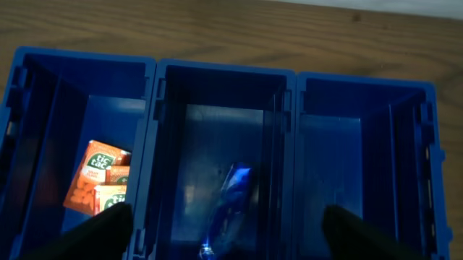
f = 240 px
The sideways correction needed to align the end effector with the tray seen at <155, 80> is 54 millimetres left.
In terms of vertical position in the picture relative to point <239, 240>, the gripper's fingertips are further up.
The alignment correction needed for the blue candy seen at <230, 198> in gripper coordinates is 2 millimetres left and 72 millimetres down.
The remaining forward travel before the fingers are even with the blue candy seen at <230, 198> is 78 millimetres.
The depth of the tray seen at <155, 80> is 165 millimetres.
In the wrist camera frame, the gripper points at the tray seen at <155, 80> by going up.
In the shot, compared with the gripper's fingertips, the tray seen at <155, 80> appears higher.
